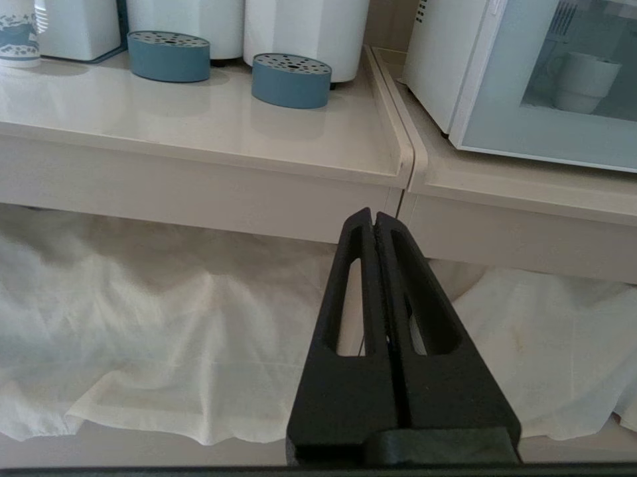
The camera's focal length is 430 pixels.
distance camera to the cup near (580, 82): 51.3 cm.
the surface at (169, 299) depth: 72.7 cm.
the surface at (312, 203) distance from viewpoint: 50.9 cm.
camera depth of the surface at (105, 401): 74.1 cm.
foreground pick, the surface at (601, 122) vs the surface at (513, 383): The surface at (601, 122).
the surface at (83, 313) depth value: 73.8 cm.
the surface at (105, 150) distance from viewpoint: 47.6 cm.
